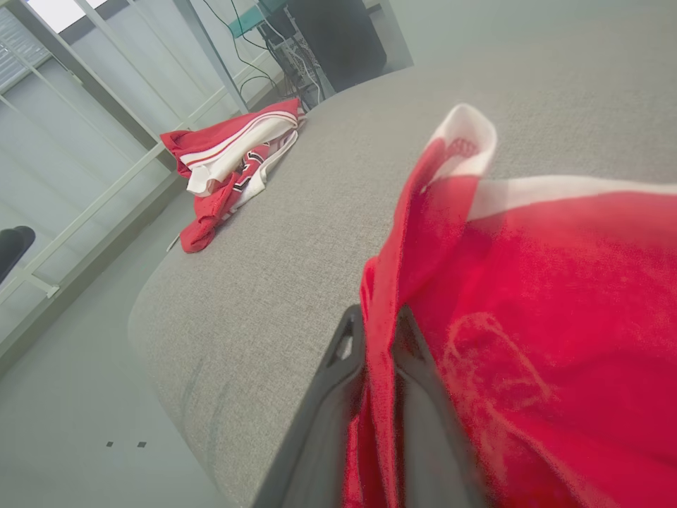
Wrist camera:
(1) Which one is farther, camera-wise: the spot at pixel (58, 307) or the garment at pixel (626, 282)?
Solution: The spot at pixel (58, 307).
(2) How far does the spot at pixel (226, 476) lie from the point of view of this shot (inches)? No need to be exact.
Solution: 8 inches.
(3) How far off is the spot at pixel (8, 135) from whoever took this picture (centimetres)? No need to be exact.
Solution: 184 centimetres.
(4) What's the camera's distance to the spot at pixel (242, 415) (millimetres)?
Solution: 218 millimetres.
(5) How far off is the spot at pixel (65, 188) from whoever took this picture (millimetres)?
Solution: 2004 millimetres.
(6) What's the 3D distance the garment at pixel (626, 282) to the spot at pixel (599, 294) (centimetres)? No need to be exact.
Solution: 1 centimetre.
